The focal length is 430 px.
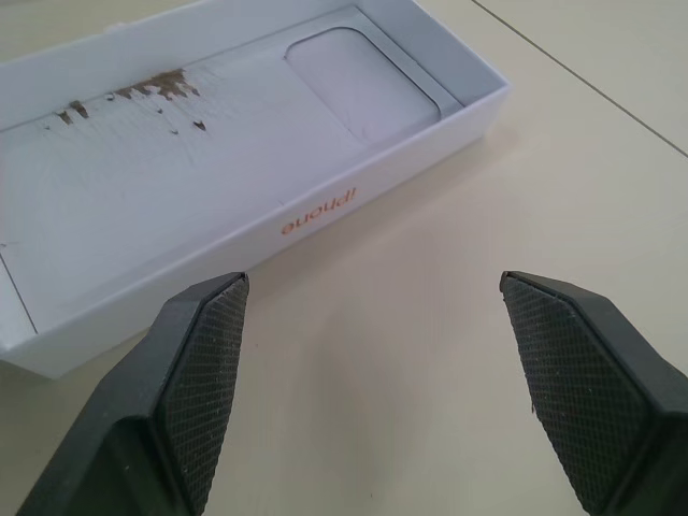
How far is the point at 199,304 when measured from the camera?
7.5cm

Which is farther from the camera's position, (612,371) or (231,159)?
(231,159)

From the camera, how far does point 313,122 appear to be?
206 mm

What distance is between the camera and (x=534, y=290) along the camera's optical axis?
0.283 ft

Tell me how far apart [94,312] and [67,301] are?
42 millimetres

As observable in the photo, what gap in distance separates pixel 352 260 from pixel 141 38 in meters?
0.14

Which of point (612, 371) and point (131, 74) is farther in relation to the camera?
point (131, 74)

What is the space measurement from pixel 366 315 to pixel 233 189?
7.9 cm

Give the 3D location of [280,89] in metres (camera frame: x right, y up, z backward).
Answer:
(-0.030, 0.084, -0.213)

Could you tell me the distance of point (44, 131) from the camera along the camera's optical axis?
18.3 cm

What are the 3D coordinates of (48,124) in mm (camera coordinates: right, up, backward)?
(-128, 59, -185)

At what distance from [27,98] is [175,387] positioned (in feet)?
0.59

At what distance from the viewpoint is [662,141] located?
0.22m

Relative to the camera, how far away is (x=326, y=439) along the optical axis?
0.433 feet

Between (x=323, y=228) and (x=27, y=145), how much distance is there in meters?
0.13

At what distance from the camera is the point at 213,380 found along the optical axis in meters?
0.07

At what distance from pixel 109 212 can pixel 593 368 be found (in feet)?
0.56

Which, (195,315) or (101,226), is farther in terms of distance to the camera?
(101,226)

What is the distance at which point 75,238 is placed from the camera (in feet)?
0.53

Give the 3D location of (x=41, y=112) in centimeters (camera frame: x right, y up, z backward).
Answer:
(-13.0, 6.3, -18.3)

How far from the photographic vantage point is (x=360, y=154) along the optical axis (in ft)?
0.65

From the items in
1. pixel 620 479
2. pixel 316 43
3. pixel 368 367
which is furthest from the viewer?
pixel 316 43

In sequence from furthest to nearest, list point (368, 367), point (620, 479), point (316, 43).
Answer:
1. point (316, 43)
2. point (368, 367)
3. point (620, 479)
